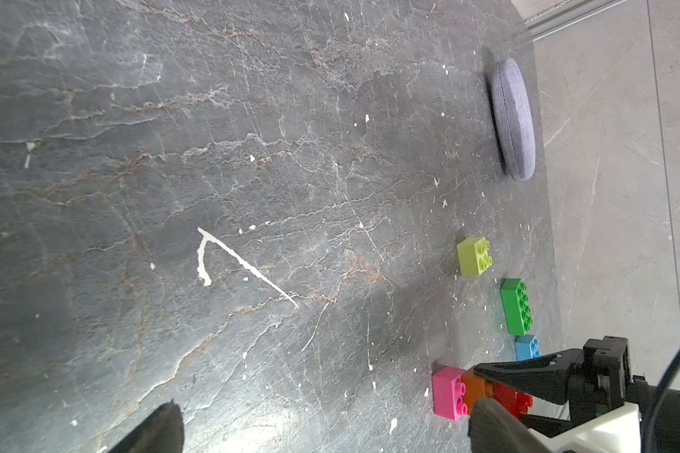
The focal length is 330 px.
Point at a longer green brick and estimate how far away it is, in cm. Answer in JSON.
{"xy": [514, 295], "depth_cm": 42.4}
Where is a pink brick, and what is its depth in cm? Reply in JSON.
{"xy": [449, 390], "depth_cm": 27.7}
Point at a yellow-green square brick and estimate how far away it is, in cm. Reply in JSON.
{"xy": [475, 261], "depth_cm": 33.4}
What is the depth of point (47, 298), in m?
0.110
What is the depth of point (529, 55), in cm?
66.7
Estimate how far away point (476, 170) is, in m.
0.401
